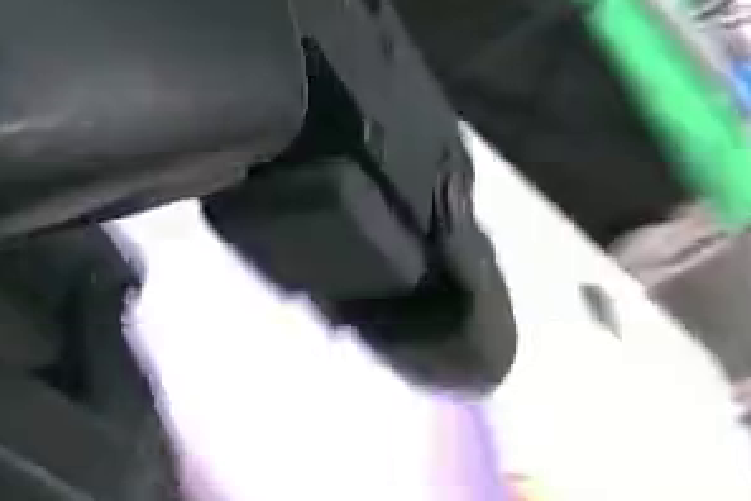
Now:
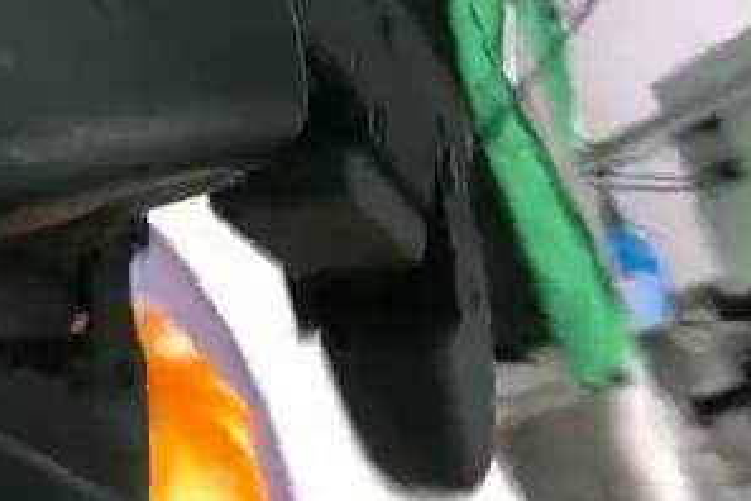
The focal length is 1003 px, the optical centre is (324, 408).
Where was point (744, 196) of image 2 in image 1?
out of view
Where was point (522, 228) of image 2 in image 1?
[644, 88]
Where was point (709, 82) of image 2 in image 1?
out of view
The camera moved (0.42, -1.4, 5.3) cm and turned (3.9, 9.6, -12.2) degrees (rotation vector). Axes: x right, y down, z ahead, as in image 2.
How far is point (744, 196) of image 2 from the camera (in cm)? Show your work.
In image 1: out of view, so can't triangulate
Depth by eye ≈ 126.9 cm
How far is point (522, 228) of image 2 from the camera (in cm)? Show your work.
In image 1: (644, 88)
Lens distortion: small
Without the rotation = (644, 88) rotated by (-3.9, -9.6, 12.2) degrees = (513, 226)
Parallax in x = 513 − 522 = -9 px, too small to triangulate
Depth by eye ≈ 86.2 cm
